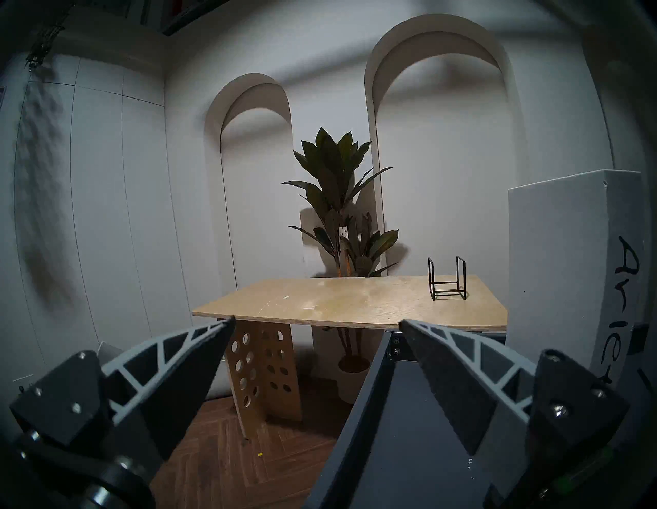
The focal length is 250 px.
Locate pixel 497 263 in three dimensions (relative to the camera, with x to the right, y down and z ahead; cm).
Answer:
(101.0, 6.3, 135.6)

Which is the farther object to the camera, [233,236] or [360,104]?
[233,236]

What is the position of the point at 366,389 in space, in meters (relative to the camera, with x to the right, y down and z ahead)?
(0.051, 0.158, 0.278)

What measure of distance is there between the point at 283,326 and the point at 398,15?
184.9 cm

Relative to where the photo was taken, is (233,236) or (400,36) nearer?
(400,36)

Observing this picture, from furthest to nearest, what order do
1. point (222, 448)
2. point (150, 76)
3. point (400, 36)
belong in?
point (150, 76) → point (400, 36) → point (222, 448)

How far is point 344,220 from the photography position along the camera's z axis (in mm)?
1468

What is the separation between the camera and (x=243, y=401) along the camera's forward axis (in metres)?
1.202

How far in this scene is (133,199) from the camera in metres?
1.701

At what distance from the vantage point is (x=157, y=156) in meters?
1.876

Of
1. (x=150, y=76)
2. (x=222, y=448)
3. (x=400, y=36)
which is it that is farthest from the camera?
(x=150, y=76)

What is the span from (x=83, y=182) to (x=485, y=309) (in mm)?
2252

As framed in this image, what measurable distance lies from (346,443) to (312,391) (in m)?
1.554

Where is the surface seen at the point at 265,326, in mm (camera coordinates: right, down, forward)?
(-305, 389, 1293)

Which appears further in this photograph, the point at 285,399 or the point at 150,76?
the point at 150,76

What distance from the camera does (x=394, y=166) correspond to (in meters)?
1.518

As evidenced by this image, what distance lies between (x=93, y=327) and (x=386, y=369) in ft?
6.310

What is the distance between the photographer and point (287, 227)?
185.8 cm

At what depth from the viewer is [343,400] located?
1.447 meters

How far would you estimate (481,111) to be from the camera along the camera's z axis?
49.91 inches

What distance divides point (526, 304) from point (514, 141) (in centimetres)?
146.2

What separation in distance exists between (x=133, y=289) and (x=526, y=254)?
2.184m

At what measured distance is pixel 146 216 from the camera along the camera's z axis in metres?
1.804
